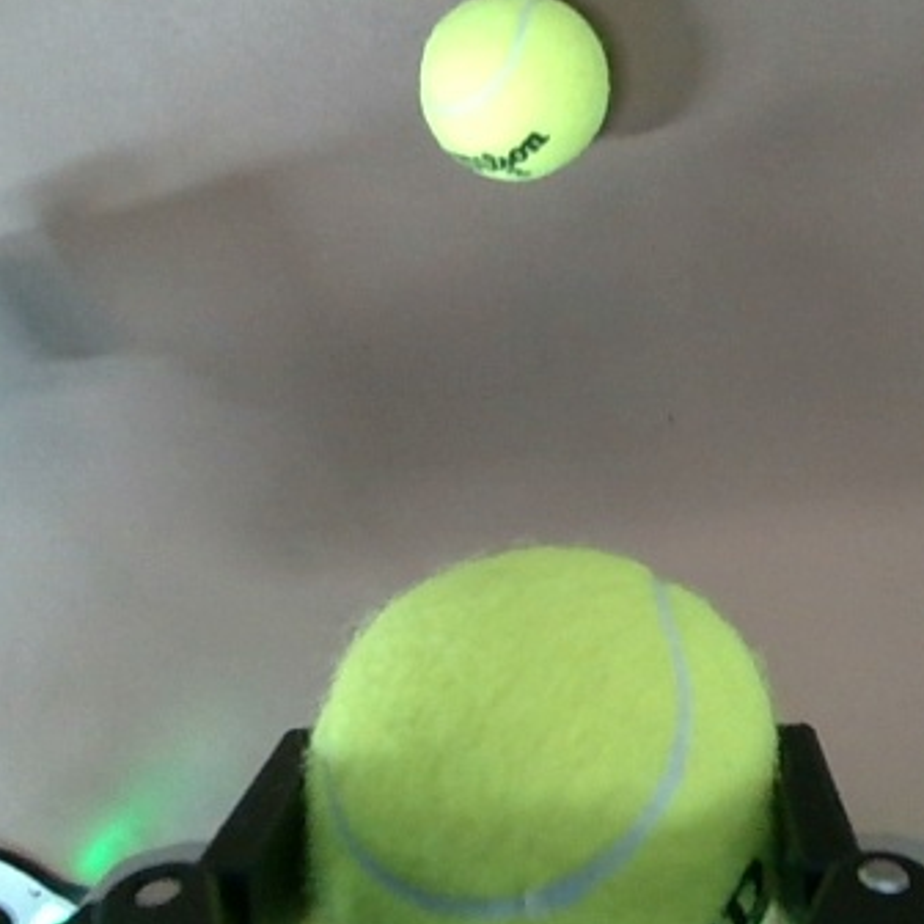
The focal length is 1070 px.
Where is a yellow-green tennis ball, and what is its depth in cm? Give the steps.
Pixel: (543, 749)
Endpoints: (309, 792), (771, 792)
Span in the image = 771 − 309 = 462 px
True span ≈ 5.7 cm
Distance from the camera = focal length × true span / span in the image = 1070 × 5.7 / 462 = 13.2 cm
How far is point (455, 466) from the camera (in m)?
0.544
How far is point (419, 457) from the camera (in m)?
0.550
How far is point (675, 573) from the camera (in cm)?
53.0
